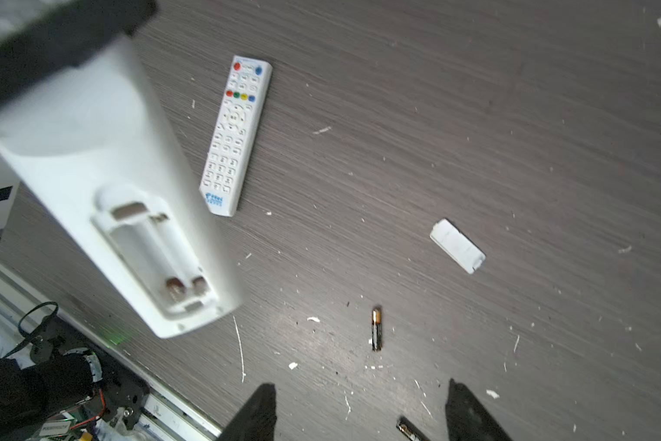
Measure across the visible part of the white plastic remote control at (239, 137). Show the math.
Real size ≈ 5.1 cm
Endpoints: (213, 130), (254, 141)
Apparent size = sqrt((254 - 213)^2 + (141 - 130)^2) = 42 px
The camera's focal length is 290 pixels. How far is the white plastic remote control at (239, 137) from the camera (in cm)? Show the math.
Distance = focal length * real size / apparent size = 290 * 5.1 / 42 = 35.2 cm
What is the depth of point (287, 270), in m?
0.362
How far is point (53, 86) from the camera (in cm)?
9.0
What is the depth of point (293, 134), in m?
0.362
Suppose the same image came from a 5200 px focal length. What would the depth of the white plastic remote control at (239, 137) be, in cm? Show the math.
Distance = focal length * real size / apparent size = 5200 * 5.1 / 42 = 631.4 cm
